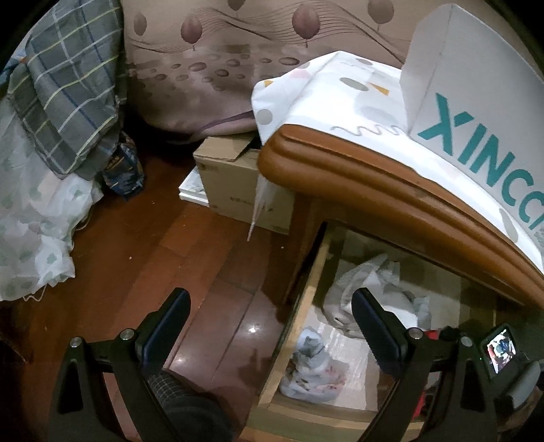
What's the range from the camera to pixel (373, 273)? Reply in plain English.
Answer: Pixel (373, 273) appears at a camera distance of 8.2 inches.
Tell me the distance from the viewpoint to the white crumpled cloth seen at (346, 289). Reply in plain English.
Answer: Measured from the camera, the white crumpled cloth seen at (346, 289) is 9.3 inches away.
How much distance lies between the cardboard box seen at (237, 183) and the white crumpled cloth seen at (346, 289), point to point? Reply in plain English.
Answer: distance from the cardboard box seen at (237, 183) to the white crumpled cloth seen at (346, 289) is roughly 14.5 inches
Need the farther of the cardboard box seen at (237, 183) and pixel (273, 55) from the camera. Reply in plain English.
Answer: Between pixel (273, 55) and the cardboard box seen at (237, 183), the one that lies farther from the camera is the cardboard box seen at (237, 183).
